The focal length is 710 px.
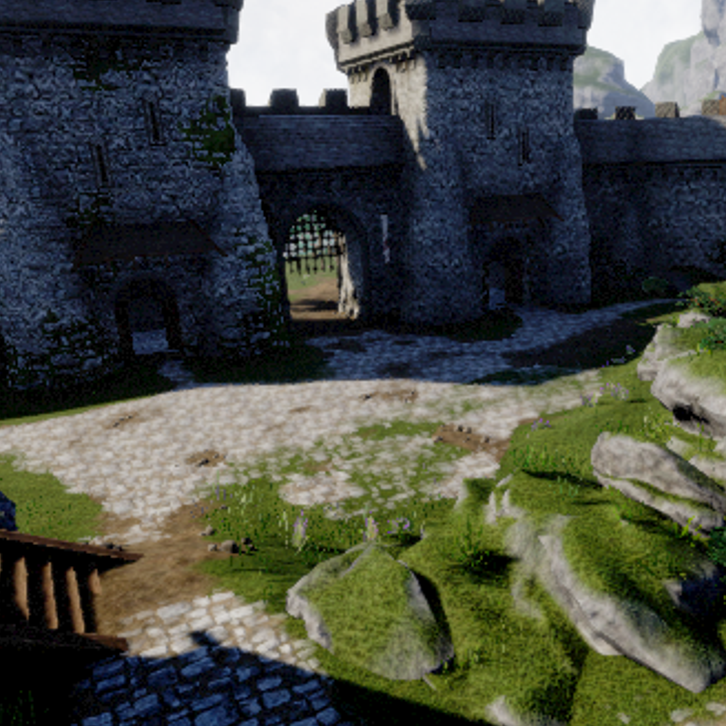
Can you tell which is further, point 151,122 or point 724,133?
point 724,133

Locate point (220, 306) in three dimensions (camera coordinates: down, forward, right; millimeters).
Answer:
(-2601, 34222, -6499)

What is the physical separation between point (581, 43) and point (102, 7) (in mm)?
24588

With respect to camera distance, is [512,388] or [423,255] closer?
[512,388]

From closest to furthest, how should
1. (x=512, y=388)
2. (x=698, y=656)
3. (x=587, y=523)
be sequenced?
(x=698, y=656) < (x=587, y=523) < (x=512, y=388)

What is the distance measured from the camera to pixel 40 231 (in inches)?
1203

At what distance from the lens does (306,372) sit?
3118 centimetres

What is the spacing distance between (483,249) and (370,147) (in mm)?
8342

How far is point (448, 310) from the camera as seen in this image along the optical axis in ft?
127

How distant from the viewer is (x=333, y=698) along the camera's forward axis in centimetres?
914

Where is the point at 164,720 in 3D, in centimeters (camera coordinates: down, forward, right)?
(450, 910, -244)

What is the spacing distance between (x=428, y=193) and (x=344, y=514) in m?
24.1

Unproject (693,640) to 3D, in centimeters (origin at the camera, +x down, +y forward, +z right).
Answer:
(363, 873, 433)

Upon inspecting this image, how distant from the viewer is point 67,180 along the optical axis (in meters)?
31.0

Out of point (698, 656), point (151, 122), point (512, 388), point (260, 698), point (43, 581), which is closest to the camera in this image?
point (698, 656)

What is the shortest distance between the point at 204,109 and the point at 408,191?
12.2 meters

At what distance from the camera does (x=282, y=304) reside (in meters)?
36.3

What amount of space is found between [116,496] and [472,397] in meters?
12.3

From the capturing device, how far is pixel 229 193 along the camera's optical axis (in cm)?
3360

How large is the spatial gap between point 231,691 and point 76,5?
93.4ft

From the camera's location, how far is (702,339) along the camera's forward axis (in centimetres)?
2219

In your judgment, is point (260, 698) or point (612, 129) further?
point (612, 129)

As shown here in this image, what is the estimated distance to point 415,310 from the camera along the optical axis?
130ft
